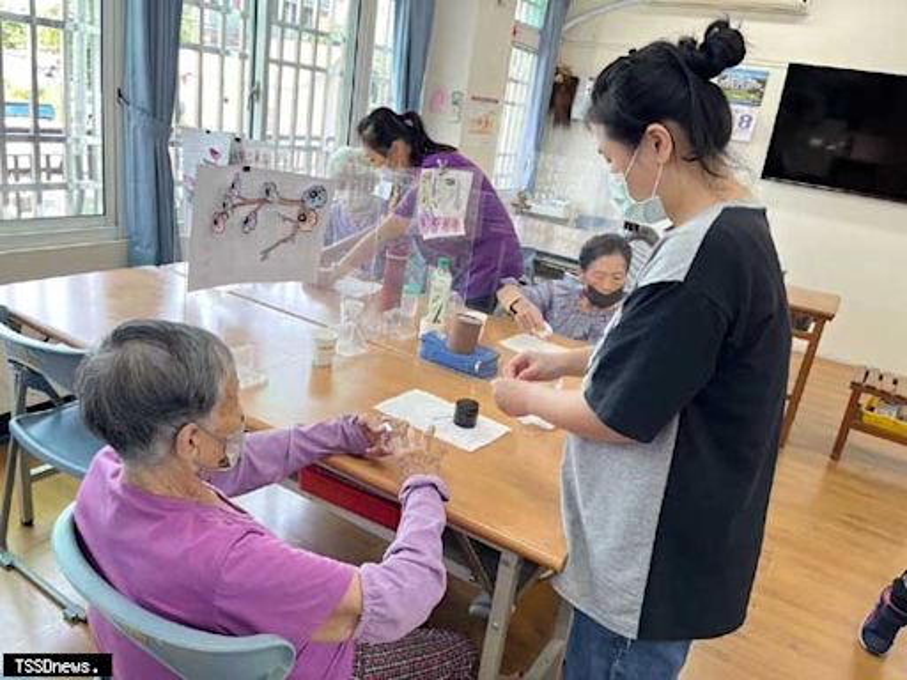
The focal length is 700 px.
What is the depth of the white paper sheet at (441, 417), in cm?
158.4
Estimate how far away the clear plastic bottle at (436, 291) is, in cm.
206.6
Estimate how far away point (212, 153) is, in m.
1.858
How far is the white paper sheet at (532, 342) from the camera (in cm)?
223.8
